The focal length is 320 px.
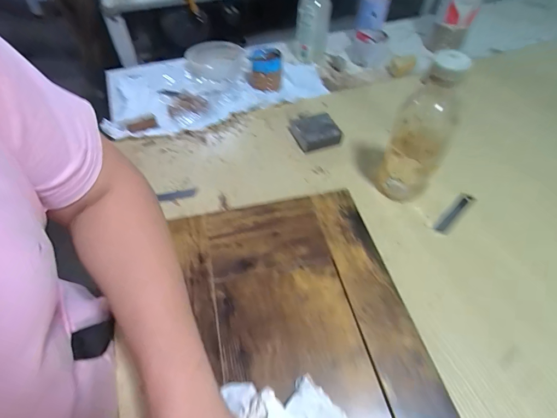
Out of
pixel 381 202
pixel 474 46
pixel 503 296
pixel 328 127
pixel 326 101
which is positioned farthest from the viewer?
pixel 474 46

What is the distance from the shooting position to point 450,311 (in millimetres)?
389

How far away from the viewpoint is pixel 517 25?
1.013 m

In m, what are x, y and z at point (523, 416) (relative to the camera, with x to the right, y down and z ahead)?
(0.244, 0.207, 0.322)

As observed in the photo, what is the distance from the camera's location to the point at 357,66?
77.2cm

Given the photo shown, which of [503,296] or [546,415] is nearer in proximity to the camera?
[546,415]

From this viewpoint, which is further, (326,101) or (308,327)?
(326,101)

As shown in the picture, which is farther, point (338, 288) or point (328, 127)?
point (328, 127)

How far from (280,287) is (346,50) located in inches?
26.35

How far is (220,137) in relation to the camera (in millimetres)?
585

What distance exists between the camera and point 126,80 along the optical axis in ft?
2.327

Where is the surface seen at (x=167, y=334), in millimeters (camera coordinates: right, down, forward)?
(-90, 102, 263)

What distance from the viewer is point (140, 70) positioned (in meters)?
0.742

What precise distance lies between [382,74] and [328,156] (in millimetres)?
351

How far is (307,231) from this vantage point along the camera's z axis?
43.9 centimetres

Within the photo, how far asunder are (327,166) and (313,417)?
36.1 cm

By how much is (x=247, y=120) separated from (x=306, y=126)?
0.400 feet

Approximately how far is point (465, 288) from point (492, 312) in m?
0.036

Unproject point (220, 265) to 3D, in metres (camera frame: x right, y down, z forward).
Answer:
(-0.072, 0.071, 0.404)

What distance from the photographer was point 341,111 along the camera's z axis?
0.646m

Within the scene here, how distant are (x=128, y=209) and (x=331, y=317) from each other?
24.6 centimetres

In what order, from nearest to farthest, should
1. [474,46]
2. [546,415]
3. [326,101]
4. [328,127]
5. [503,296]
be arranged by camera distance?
[546,415] → [503,296] → [328,127] → [326,101] → [474,46]

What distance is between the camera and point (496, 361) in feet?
1.151
